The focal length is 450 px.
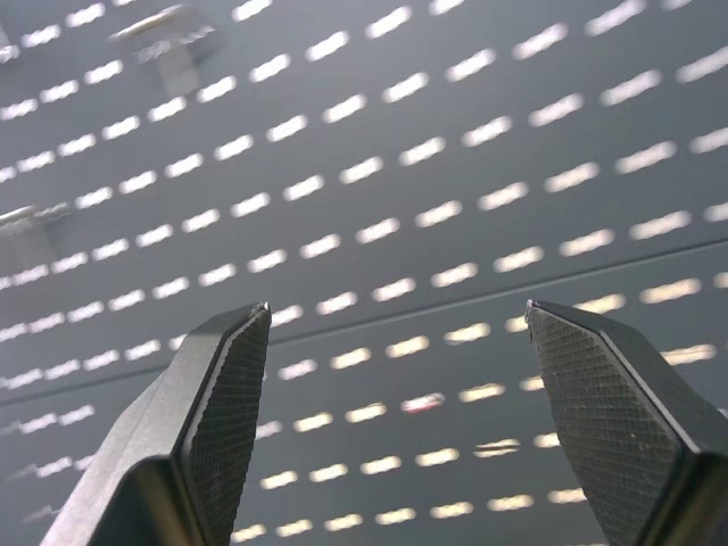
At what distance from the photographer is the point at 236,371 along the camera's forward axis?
77 mm

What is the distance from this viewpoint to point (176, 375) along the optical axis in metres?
0.07

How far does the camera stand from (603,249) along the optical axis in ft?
0.68

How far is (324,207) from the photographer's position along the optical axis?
0.23 metres

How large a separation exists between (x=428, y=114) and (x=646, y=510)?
0.620 ft

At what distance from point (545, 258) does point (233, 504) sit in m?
0.18

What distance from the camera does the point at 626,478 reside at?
0.222 ft

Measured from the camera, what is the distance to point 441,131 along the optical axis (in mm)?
215

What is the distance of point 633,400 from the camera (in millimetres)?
67

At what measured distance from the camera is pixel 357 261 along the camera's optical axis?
22.7 centimetres

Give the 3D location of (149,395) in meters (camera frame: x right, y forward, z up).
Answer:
(-0.032, 0.067, -0.018)

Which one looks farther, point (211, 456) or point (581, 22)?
point (581, 22)

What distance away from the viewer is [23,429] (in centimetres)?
26.5

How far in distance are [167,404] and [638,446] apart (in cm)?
6.9

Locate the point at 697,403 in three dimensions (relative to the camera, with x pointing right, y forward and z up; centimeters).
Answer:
(4.8, 6.3, -1.8)

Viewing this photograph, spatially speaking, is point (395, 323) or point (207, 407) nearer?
point (207, 407)

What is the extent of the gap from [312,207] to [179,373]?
0.17 metres

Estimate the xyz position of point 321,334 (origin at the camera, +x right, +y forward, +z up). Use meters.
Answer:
(-0.022, 0.231, -0.031)

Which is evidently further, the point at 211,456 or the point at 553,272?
the point at 553,272

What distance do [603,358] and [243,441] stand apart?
6.3 cm

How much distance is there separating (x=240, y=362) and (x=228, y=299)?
166 millimetres
